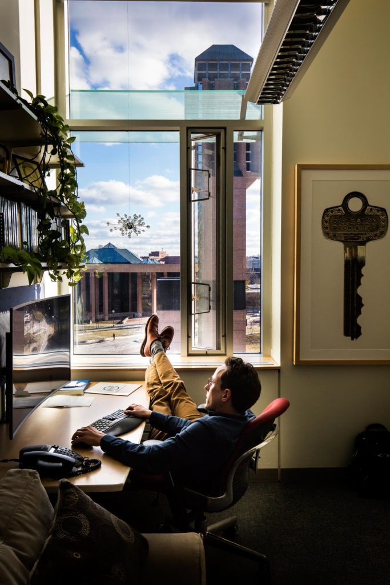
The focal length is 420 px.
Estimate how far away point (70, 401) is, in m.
2.305
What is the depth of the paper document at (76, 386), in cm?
260.2
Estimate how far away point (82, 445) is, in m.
1.730
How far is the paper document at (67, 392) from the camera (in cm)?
246.5
